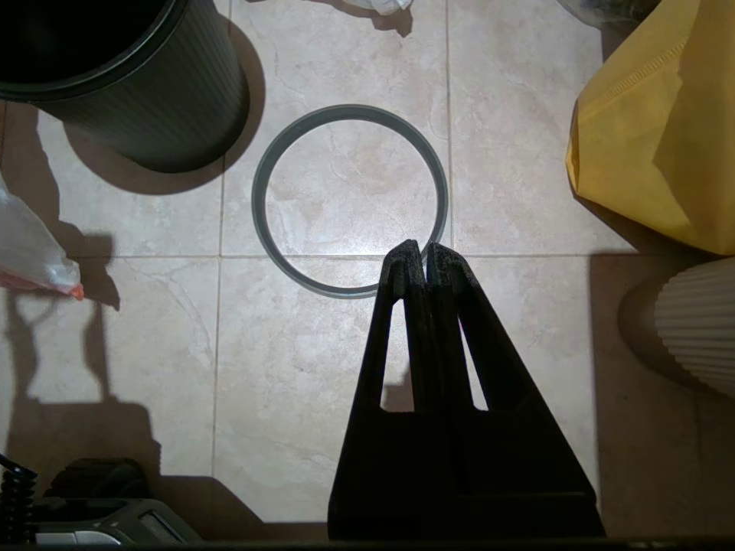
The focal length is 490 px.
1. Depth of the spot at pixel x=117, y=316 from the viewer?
65.3 centimetres
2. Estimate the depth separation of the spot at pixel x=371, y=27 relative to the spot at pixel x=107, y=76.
26.7 centimetres
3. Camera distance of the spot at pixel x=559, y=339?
62.4 centimetres
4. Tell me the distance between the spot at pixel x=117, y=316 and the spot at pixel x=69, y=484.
21.9 centimetres
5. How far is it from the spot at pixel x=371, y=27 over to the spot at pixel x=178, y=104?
31.1 centimetres
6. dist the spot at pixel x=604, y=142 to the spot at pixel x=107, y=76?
51.3 centimetres
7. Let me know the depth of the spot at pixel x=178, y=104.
50.9 centimetres
